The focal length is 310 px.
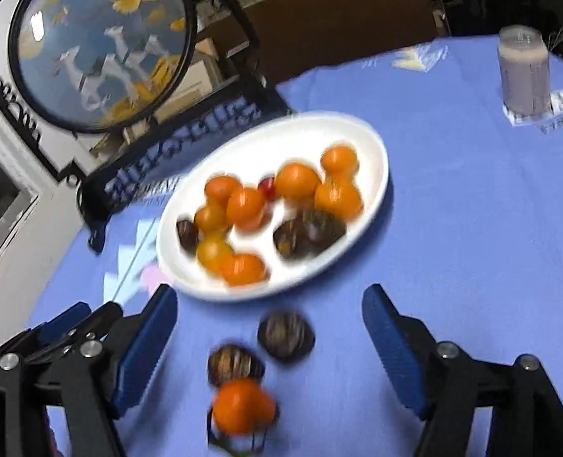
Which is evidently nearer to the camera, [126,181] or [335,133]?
[335,133]

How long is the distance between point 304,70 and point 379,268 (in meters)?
1.018

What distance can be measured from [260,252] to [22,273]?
4.136 feet

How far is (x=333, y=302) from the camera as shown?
23.0cm

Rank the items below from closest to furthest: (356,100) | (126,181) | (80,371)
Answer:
(80,371)
(356,100)
(126,181)

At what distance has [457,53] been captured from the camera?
38.0cm

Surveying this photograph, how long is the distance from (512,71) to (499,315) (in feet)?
0.810

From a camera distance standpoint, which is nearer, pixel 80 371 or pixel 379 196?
pixel 80 371

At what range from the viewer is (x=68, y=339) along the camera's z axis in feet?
0.498

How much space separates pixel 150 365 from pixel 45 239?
1395 millimetres

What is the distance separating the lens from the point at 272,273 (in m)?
0.263

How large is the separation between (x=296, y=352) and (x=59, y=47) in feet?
1.598

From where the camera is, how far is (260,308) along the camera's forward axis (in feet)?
0.826

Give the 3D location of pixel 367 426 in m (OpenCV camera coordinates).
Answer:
(0.054, 0.123, 0.157)

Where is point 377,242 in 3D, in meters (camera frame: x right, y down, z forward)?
(0.080, 0.013, 0.248)

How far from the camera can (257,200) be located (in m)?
0.286

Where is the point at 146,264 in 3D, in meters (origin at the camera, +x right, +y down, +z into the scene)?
(-0.168, 0.048, 0.358)

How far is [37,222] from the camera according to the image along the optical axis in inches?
40.85

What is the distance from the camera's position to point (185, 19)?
341 millimetres

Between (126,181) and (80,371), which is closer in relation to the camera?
(80,371)

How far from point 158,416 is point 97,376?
19.9 cm

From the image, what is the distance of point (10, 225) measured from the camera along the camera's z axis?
971 mm

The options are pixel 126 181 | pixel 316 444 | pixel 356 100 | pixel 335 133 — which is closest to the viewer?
pixel 316 444
